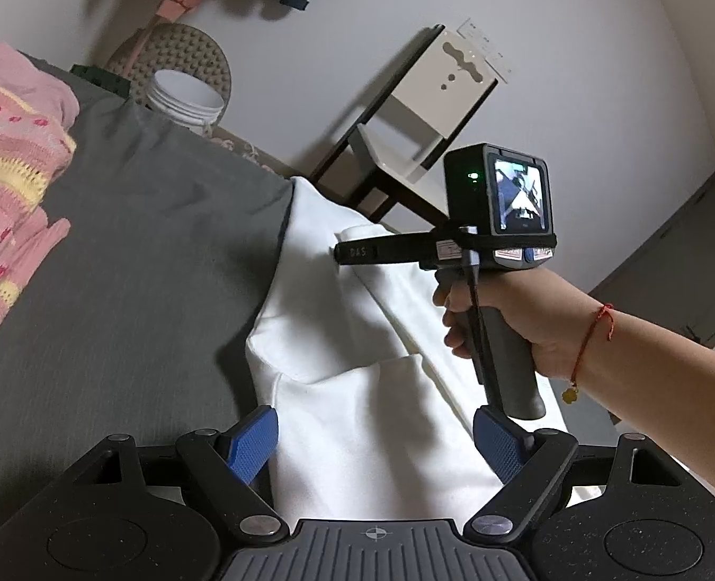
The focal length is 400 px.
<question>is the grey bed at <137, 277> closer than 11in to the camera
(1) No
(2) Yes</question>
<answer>(2) Yes</answer>
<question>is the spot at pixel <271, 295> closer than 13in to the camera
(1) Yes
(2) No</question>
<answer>(1) Yes</answer>
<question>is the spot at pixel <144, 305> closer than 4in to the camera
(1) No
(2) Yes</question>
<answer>(1) No</answer>
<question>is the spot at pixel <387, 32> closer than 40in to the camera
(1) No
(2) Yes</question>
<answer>(1) No</answer>
